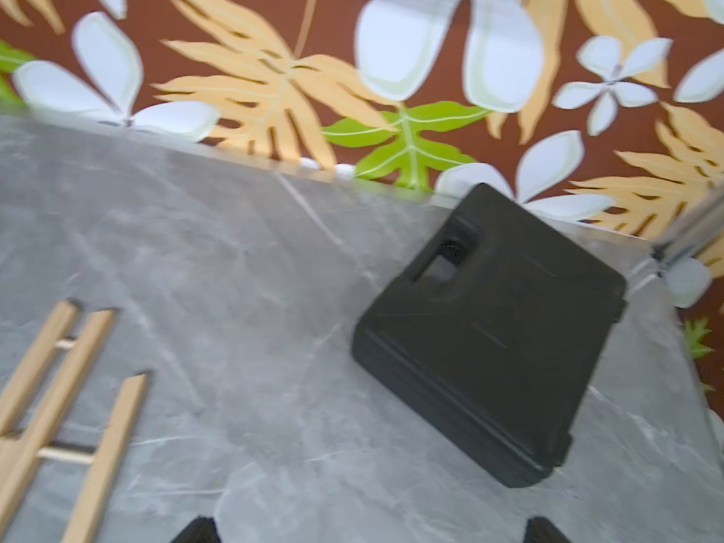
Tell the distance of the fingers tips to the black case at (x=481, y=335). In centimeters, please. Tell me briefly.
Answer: The distance separating the black case at (x=481, y=335) from the fingertips is 26.2 centimeters.
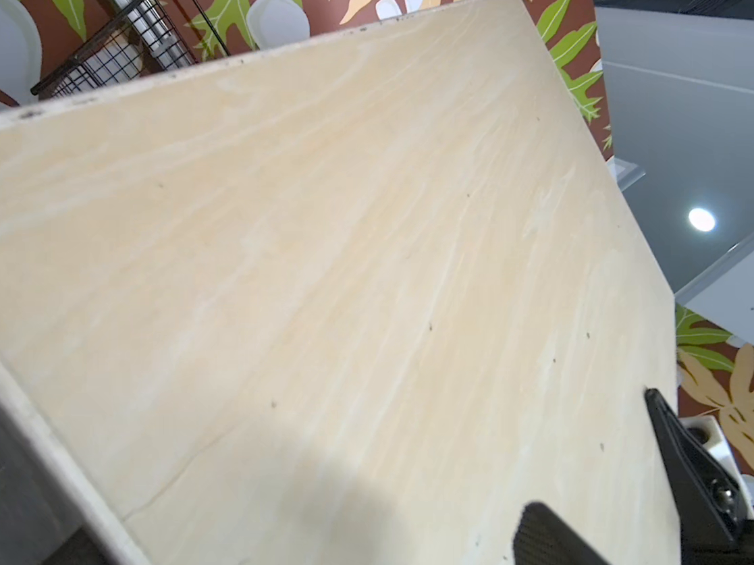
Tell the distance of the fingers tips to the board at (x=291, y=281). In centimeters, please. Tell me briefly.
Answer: The distance separating the board at (x=291, y=281) from the fingertips is 5.4 centimeters.
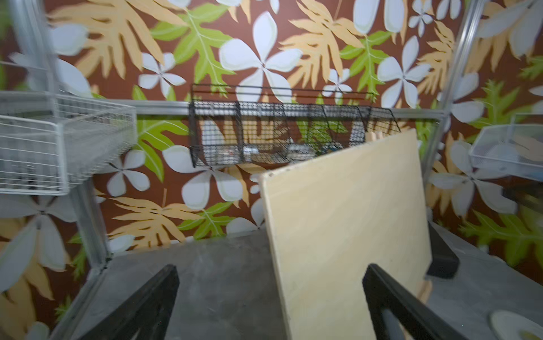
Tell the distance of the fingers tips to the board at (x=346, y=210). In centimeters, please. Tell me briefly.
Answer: The distance separating the board at (x=346, y=210) from the fingertips is 16.9 centimeters.
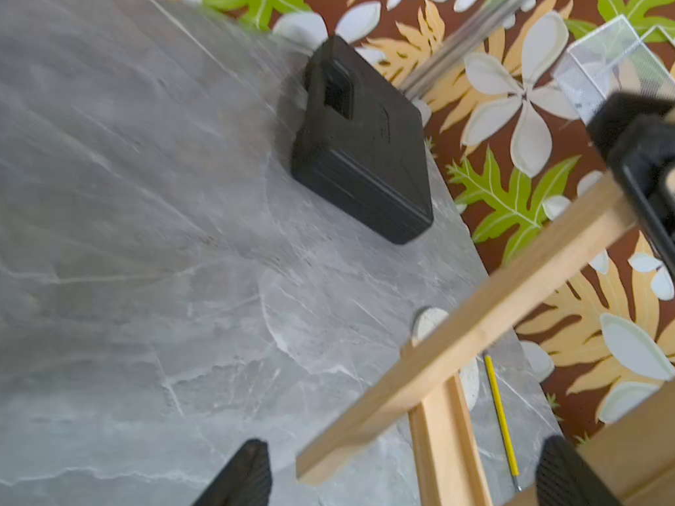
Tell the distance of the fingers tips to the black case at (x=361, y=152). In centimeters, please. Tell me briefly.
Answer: The distance separating the black case at (x=361, y=152) from the fingertips is 43.1 centimeters.
